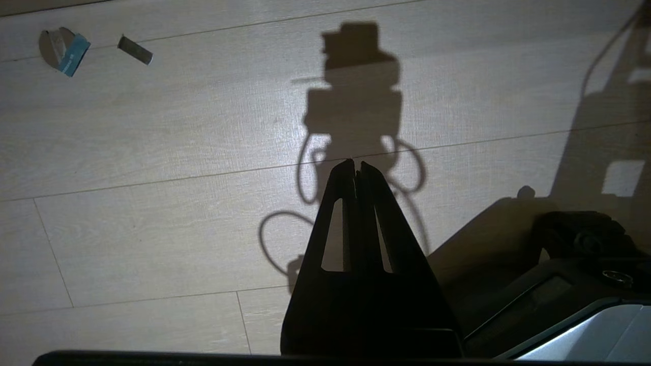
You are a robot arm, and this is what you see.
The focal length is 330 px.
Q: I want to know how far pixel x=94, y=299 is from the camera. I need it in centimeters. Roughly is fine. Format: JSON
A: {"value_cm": 56}
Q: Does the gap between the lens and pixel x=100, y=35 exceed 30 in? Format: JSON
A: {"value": false}
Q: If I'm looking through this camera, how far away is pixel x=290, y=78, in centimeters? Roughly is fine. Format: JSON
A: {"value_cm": 46}
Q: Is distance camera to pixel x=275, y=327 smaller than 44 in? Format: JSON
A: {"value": true}
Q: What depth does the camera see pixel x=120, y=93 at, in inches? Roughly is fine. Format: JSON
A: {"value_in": 19}
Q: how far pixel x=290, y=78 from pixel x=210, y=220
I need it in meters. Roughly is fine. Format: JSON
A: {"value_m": 0.25}
